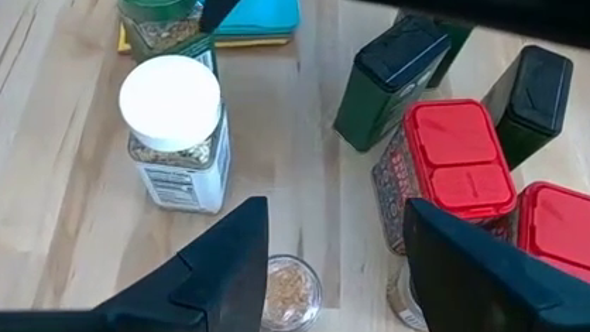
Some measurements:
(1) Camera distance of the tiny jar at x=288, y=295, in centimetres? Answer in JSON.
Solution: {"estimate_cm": 22.1}
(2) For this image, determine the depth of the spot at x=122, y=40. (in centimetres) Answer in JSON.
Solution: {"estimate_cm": 34.5}
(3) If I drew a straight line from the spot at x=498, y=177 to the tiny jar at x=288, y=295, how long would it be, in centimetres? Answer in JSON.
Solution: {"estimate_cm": 12.0}
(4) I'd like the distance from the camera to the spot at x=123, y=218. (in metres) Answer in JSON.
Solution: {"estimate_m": 0.291}
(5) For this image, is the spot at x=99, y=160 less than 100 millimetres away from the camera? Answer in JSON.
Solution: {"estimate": false}
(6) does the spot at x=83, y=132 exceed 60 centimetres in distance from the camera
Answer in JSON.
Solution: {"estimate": false}
